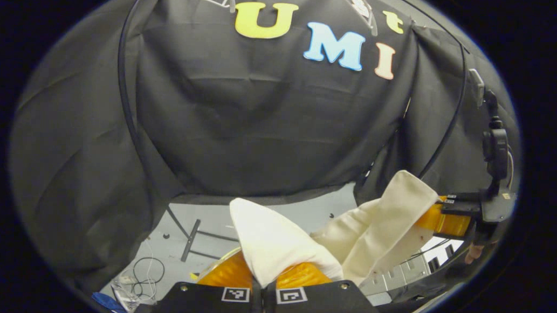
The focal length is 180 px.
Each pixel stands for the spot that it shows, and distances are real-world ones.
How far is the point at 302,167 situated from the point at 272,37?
956mm

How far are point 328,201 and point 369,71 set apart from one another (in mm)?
1225

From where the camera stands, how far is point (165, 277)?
751 millimetres

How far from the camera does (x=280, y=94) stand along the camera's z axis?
844 mm

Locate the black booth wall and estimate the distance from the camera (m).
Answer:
[253, 120], 0.911 m

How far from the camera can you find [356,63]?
0.798 meters

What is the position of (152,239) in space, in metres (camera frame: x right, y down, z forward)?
(-0.991, 0.755, 0.946)

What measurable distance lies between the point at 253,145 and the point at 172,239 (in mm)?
1052

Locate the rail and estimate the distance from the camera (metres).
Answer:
[126, 104], 0.298 metres

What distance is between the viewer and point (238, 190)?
4.134ft

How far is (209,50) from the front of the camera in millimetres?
633

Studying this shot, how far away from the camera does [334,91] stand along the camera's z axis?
0.882 meters

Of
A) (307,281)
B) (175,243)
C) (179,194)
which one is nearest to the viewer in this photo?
(307,281)

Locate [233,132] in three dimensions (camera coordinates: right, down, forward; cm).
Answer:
(-25.2, -15.6, 93.2)

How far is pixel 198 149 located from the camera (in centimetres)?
95.8

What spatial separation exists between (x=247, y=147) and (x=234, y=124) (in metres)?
0.186

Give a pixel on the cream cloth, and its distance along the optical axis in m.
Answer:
(275, 242), 0.105 m

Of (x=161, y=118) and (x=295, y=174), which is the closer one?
(x=161, y=118)

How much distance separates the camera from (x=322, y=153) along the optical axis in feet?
3.756

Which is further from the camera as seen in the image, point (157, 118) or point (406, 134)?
point (406, 134)
